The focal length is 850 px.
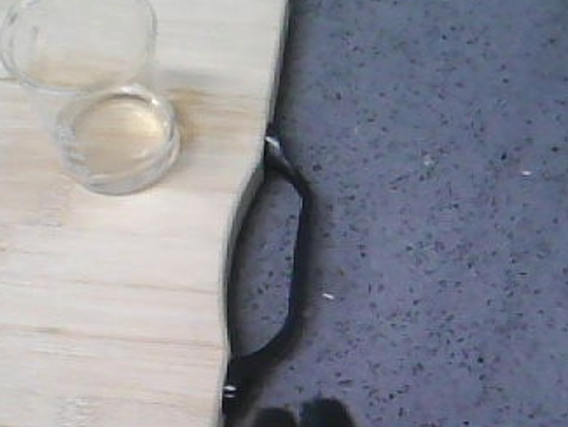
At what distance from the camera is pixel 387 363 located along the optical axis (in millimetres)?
293

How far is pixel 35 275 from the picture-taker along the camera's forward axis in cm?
29.7

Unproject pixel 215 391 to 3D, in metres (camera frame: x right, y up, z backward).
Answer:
(-0.022, -0.056, -0.271)

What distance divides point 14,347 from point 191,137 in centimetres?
10.0

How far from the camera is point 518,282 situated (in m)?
0.308

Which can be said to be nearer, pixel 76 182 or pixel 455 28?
pixel 76 182

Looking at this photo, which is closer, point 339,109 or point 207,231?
point 207,231

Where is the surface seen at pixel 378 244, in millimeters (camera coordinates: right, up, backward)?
(35, -11, -318)

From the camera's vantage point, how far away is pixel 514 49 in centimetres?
36.6

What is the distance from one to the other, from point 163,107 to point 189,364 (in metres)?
0.098

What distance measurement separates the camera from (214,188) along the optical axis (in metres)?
0.313

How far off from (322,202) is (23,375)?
0.409 ft

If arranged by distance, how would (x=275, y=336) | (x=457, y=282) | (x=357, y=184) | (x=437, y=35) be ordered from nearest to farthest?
1. (x=275, y=336)
2. (x=457, y=282)
3. (x=357, y=184)
4. (x=437, y=35)

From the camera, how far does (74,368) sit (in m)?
0.278

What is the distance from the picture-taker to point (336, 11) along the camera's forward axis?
38.2 cm

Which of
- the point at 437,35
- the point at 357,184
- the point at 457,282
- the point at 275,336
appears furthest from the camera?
the point at 437,35

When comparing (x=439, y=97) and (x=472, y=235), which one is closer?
(x=472, y=235)

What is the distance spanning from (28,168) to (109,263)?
53 mm

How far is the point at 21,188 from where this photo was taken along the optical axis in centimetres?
31.7

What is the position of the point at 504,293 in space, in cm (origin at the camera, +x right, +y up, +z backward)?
(7.9, -2.9, -30.6)

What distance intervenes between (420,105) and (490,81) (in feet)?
0.106

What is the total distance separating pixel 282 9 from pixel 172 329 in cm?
14.9

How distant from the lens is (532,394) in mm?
286
